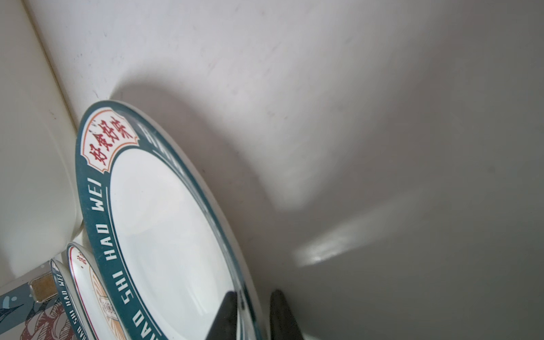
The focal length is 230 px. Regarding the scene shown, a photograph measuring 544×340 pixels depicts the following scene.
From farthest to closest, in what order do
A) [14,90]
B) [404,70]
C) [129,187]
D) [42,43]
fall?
[42,43], [14,90], [129,187], [404,70]

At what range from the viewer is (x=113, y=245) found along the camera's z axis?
0.171 metres

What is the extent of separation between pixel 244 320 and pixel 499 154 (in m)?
0.082

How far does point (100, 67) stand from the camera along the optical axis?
0.423ft

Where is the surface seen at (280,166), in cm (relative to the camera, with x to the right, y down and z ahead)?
(0.3, -0.1, 7.4)

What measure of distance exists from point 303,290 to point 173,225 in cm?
7.3

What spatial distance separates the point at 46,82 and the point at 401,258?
0.261 metres

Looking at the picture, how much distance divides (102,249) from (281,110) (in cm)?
19.2

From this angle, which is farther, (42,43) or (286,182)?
(42,43)

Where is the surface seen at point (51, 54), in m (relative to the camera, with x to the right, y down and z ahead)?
(-0.180, -0.088, 0.173)

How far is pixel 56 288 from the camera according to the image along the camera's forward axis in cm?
47.0

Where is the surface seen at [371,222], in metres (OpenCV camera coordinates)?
(0.027, 0.013, 0.065)

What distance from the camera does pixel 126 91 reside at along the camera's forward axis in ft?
0.392

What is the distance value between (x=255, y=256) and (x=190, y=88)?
68 mm

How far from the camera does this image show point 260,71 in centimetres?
6.8

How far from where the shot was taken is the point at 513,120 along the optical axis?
0.045 metres

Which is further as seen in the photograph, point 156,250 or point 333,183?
point 156,250

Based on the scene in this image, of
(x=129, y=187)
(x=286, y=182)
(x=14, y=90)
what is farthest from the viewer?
(x=14, y=90)

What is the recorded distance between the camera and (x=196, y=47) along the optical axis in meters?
0.079

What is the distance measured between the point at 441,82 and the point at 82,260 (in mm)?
349

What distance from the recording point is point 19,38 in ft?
0.546

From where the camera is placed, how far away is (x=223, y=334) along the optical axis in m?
0.070

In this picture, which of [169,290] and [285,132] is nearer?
[285,132]
